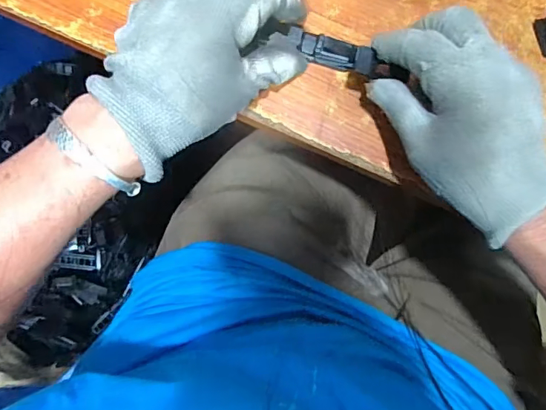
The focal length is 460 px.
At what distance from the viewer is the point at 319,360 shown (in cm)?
32.3

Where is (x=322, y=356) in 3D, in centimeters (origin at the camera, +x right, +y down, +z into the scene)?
(3.6, 10.5, 33.1)

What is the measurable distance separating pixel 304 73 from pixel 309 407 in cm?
21.5

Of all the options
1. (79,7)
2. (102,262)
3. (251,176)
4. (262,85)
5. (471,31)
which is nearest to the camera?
(471,31)

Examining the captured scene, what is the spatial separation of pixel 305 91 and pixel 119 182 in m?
0.14

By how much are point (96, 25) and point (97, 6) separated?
1.4 cm

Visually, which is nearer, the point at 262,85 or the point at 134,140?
the point at 134,140

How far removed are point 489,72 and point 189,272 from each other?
0.29 metres

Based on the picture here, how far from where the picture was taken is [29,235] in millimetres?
256

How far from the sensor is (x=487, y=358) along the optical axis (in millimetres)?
419

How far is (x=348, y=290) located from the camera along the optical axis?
1.403 ft

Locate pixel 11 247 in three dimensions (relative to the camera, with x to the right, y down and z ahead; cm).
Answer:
(-13.6, 2.1, 25.6)

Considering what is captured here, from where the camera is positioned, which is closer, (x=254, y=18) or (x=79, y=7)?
(x=254, y=18)

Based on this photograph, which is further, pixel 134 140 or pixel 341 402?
pixel 341 402

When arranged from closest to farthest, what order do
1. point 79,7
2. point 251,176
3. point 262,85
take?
point 262,85 < point 79,7 < point 251,176

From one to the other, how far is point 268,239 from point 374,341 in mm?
124

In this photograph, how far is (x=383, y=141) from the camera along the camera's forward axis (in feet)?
1.04

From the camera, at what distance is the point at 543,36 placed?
0.32 m

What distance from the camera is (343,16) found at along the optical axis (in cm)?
32.1

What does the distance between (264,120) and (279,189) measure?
0.11 metres

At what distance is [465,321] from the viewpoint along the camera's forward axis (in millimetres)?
440

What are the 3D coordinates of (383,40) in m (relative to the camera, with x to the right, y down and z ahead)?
(0.068, -0.101, 0.270)

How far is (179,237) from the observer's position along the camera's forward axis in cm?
44.4
